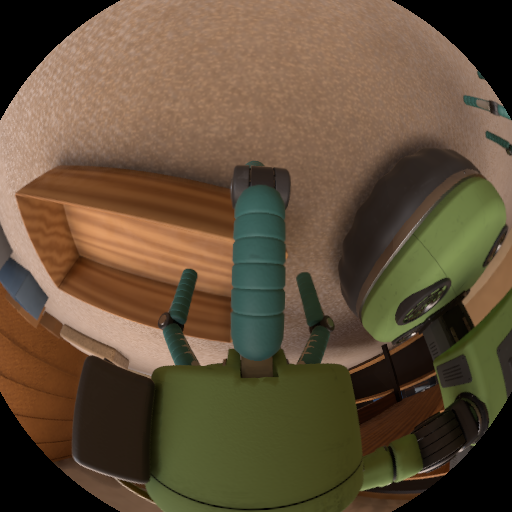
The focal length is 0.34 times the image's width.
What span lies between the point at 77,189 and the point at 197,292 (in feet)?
1.395

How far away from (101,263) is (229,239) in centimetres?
53.9

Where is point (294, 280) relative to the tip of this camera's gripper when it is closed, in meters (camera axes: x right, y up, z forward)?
(0.120, -0.078, 0.375)

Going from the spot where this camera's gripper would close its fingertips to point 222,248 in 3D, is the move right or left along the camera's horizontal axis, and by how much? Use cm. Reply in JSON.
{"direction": "left", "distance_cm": 7.4}

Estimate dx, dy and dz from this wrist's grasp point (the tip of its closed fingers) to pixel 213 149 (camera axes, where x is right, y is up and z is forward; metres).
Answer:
(-0.070, 0.183, 0.133)

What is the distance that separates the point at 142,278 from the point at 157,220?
0.387 metres

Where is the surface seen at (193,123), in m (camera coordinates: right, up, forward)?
(-0.108, 0.228, 0.227)

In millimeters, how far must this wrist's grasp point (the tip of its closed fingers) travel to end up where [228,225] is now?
99

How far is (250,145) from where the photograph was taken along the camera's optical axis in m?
0.263

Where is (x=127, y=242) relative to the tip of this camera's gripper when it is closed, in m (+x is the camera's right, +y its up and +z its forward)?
(-0.340, 0.031, 0.249)

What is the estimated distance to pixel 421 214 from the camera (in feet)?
0.591

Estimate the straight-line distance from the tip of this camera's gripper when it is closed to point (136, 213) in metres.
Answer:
0.156

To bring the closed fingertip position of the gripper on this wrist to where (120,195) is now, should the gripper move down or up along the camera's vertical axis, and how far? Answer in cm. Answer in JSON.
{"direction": "up", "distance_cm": 8.3}

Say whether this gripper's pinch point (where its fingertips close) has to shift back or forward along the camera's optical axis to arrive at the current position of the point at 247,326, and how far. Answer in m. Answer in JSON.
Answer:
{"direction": "back", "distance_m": 0.094}

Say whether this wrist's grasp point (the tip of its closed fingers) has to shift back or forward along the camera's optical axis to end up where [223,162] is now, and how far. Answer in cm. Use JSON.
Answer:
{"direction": "forward", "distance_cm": 15.1}

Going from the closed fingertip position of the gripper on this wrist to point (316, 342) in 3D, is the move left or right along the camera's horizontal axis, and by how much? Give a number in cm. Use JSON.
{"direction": "right", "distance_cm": 4.4}

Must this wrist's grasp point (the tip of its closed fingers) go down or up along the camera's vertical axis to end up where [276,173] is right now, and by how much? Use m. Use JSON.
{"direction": "up", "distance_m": 0.017}

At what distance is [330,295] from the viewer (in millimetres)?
574

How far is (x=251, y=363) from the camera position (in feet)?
0.126

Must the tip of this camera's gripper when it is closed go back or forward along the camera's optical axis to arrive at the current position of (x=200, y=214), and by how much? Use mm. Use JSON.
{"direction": "forward", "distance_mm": 86}
